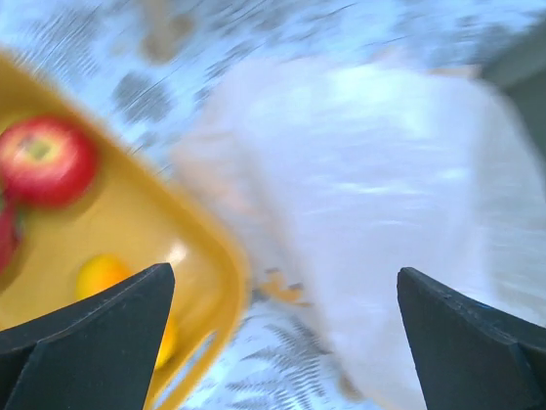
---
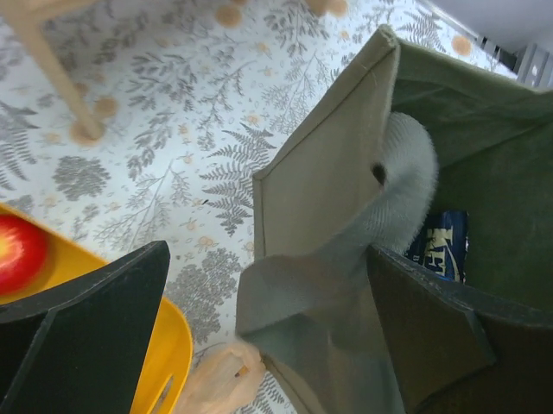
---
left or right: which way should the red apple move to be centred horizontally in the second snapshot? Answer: right
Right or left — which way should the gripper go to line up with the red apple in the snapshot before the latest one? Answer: left
